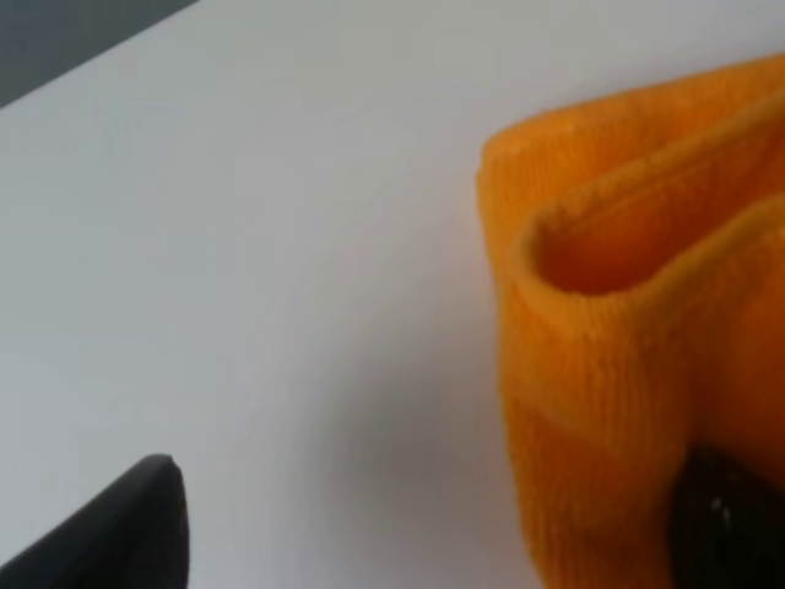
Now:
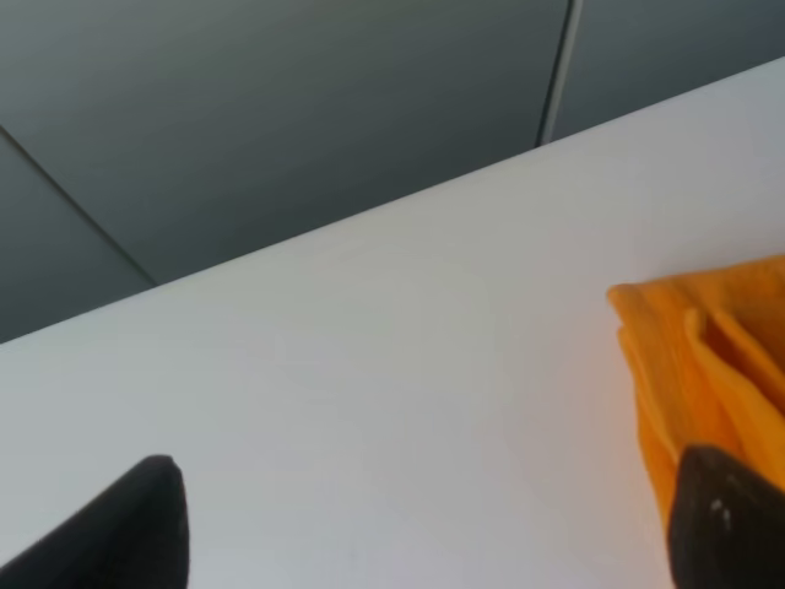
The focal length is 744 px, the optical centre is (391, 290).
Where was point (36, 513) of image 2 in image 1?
out of view
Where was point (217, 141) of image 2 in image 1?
out of view
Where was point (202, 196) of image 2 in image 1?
out of view
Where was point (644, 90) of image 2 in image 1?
out of view
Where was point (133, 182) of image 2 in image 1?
out of view
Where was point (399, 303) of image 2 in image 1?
out of view
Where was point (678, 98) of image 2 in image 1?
out of view
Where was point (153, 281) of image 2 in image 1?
out of view
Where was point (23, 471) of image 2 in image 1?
out of view
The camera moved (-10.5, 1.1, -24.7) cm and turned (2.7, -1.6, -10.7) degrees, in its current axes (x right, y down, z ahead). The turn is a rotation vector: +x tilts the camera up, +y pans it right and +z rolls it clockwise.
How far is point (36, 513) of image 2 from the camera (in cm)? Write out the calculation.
Match in image 1: out of view, so can't triangulate
Depth by eye ~ 39.4 cm
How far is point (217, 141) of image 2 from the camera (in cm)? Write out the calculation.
Match in image 1: out of view, so can't triangulate
Depth by eye ~ 53.7 cm
